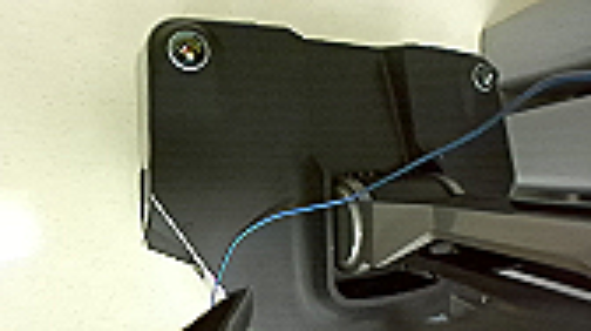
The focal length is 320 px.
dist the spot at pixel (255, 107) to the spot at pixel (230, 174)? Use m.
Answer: 0.101
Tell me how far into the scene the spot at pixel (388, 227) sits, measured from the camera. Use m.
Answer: 0.348
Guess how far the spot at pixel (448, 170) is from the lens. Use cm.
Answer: 55.2
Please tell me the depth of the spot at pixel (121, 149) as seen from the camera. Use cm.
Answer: 65.2
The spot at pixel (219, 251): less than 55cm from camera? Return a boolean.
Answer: true
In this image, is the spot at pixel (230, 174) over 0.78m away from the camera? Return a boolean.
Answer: false
